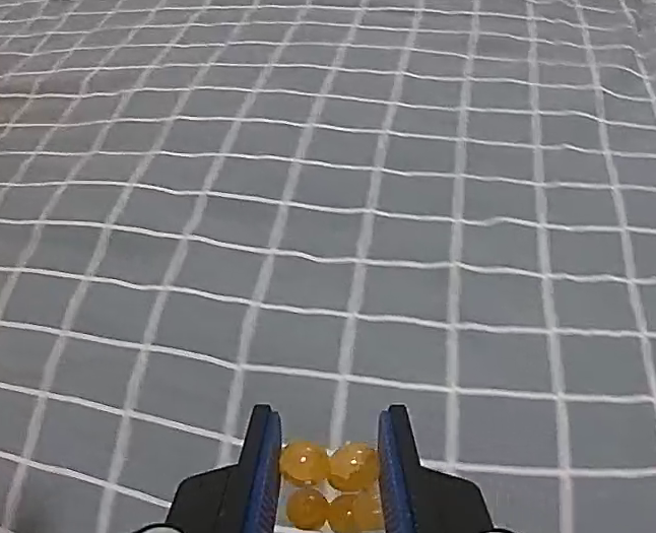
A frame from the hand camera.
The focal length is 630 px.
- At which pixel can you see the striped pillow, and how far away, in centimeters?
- I don't see the striped pillow anywhere in the frame.
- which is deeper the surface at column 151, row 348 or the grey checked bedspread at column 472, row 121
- The grey checked bedspread at column 472, row 121 is the farther one.
